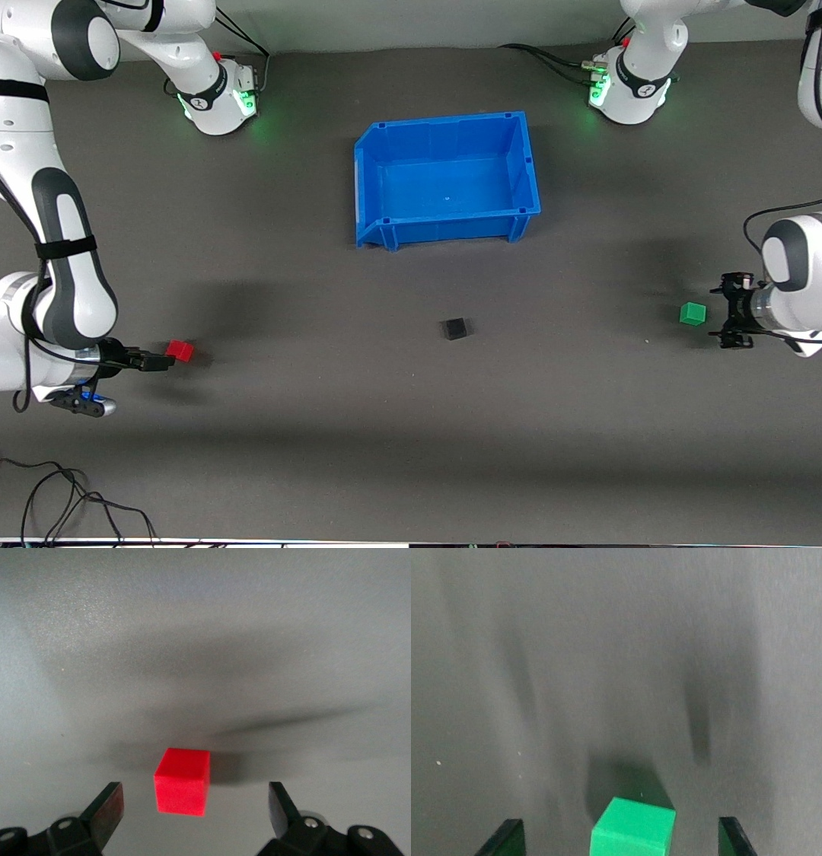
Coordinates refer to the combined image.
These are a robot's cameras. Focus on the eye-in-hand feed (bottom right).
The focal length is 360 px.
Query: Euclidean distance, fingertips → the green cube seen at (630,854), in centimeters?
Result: Estimated at 0.8 cm.
